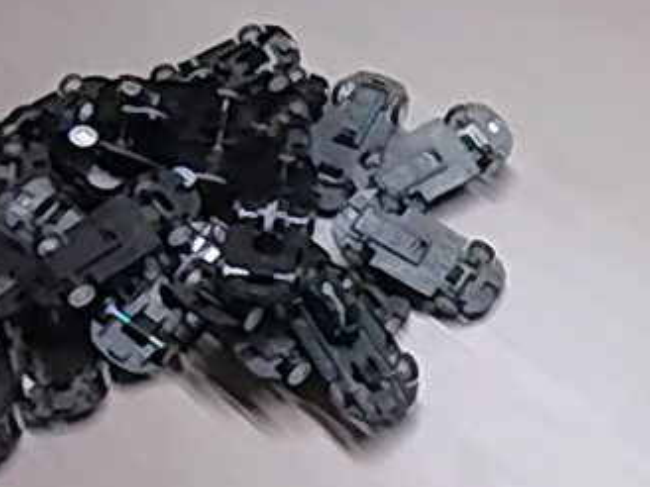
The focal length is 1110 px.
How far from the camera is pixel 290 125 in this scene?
453 millimetres

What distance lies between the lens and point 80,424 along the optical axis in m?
0.39

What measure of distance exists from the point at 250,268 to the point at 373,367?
2.16 inches

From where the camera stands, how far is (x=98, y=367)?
1.294 feet

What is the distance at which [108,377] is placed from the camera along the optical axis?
39.4cm

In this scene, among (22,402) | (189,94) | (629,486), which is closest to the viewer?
(629,486)

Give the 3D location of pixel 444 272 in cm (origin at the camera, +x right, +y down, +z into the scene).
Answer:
(4.4, 1.1, 40.5)

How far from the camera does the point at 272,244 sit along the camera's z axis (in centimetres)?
40.1

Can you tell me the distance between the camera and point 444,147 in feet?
1.43

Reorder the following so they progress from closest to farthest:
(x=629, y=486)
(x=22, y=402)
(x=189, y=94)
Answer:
(x=629, y=486), (x=22, y=402), (x=189, y=94)

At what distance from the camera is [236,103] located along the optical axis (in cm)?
43.9

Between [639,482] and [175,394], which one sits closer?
[639,482]

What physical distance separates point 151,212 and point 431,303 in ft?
0.35

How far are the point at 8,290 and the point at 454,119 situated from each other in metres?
0.18

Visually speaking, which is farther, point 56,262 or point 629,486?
point 56,262

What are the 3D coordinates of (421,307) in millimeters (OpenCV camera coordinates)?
(35, 24, 405)

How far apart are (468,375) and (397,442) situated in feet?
0.12

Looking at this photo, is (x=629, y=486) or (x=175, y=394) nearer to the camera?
(x=629, y=486)

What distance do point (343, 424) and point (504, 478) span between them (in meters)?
0.06

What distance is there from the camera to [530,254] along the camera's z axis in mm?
414

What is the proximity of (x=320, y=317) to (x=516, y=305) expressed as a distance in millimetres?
74

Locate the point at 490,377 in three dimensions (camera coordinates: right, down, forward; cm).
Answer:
(5.8, 4.7, 38.7)

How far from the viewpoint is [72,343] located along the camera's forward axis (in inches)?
15.71
